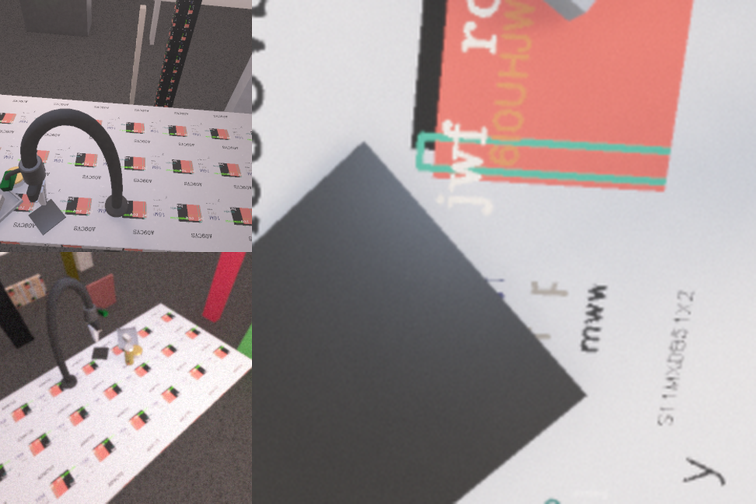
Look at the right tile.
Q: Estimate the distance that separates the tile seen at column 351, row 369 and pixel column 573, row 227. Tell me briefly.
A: Roughly 3.0 inches.
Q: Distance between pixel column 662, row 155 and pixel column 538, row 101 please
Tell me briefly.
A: approx 1.5 inches
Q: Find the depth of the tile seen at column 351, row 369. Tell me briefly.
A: The depth is 9.7 inches.
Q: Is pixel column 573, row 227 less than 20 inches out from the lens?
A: yes
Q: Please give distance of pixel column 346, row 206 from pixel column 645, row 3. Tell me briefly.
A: Roughly 3.8 inches in a straight line.
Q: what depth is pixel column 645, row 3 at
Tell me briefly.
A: That's 10.1 inches.
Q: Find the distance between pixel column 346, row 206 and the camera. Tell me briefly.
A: 9.5 inches.
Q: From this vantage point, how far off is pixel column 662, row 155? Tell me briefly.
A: It's roughly 10.3 inches from the lens.
